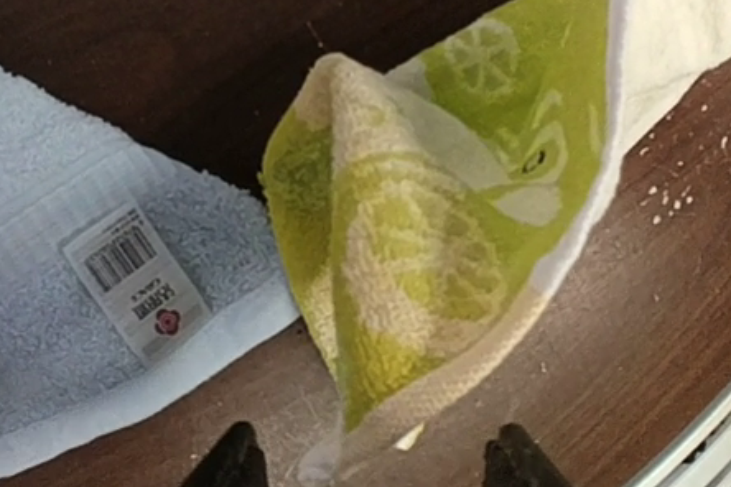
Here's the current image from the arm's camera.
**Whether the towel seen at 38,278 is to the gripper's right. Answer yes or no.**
No

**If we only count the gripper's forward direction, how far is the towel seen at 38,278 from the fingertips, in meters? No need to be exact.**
0.06m

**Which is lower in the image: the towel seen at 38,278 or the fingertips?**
The fingertips

